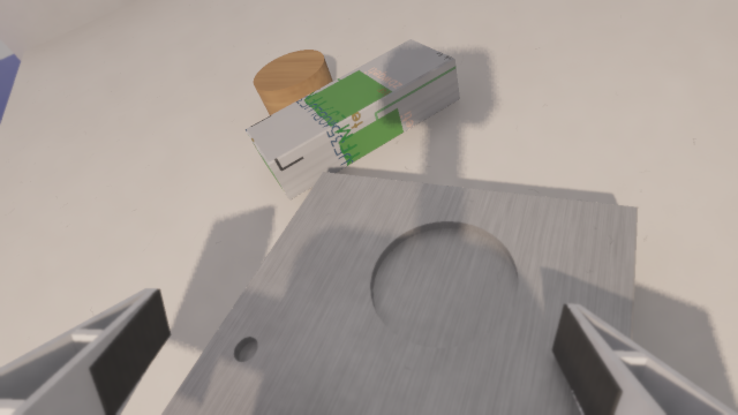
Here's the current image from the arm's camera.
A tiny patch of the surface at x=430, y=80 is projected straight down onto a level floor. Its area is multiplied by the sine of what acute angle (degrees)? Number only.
1
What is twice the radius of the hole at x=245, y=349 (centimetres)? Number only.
0.9
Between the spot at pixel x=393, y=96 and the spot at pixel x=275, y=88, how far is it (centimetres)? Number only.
8.0
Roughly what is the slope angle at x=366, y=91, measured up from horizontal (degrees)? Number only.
0
